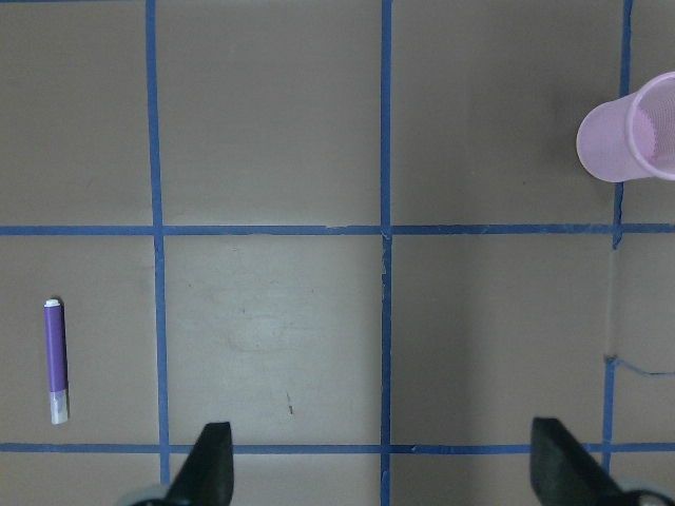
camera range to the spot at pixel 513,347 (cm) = 52.0
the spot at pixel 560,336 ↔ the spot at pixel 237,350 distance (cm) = 34.4
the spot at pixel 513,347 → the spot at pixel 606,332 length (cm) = 10.0
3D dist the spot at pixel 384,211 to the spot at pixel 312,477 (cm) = 30.1
